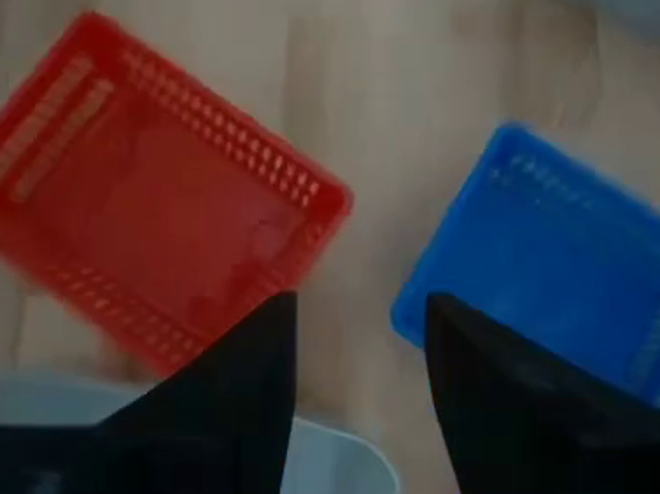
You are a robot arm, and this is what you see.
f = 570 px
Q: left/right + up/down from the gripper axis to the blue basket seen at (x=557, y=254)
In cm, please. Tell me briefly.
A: It's 12.2 centimeters to the right and 6.8 centimeters down.
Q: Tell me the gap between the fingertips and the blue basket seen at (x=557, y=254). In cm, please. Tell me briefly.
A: Something like 24.1 centimeters.
